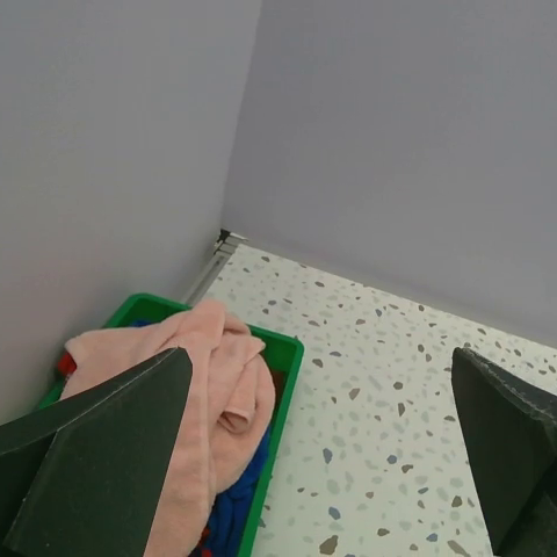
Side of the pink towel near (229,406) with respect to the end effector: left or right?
left
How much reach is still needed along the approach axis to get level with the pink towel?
120 millimetres
